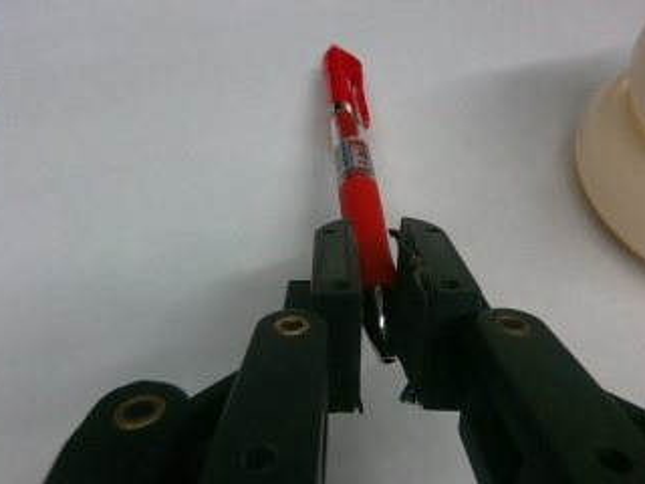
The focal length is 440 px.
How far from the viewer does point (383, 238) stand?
4.37 inches

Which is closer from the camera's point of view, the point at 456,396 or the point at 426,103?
the point at 456,396

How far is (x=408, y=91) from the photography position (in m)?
0.192

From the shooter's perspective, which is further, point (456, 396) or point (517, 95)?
point (517, 95)

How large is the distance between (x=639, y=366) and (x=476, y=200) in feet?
0.246

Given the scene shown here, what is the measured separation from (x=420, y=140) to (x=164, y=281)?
111 mm

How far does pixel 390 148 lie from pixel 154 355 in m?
0.114

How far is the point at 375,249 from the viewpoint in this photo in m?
0.107

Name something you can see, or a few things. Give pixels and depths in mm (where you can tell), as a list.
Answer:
- printed band (353, 154)
- red pen (357, 182): 126 mm

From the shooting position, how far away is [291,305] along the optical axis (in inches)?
3.48

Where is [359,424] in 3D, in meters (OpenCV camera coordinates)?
(0.011, 0.051, 0.122)

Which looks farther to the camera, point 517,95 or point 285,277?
point 517,95

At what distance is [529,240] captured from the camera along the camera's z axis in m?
0.155

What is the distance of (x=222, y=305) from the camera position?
0.138m

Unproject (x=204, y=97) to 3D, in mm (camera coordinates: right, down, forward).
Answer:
(-49, -60, 184)

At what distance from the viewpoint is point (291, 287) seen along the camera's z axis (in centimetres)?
9.4

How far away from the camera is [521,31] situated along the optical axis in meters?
0.219

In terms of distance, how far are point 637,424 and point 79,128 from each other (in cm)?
19.2
